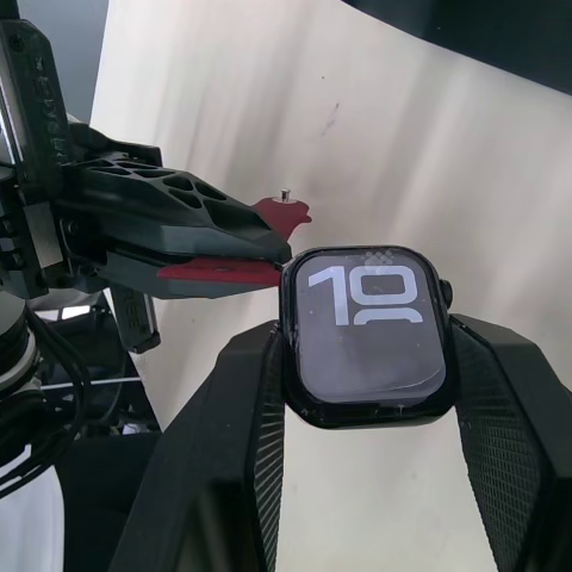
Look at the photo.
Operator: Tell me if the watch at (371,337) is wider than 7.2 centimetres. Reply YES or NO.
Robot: NO
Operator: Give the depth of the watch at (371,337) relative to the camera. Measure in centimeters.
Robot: about 9.2 centimetres
